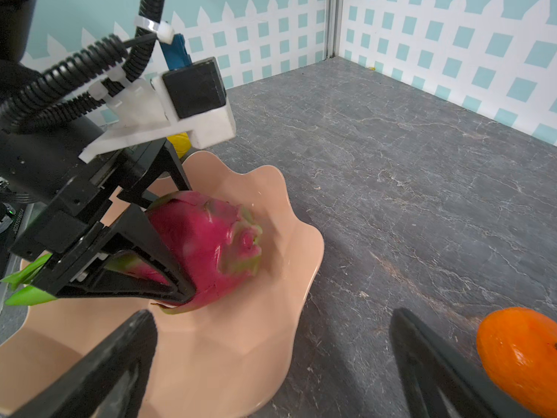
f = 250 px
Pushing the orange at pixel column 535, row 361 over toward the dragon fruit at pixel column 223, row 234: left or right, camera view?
left
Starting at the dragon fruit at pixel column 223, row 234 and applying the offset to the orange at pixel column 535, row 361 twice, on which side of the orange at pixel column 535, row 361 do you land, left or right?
right
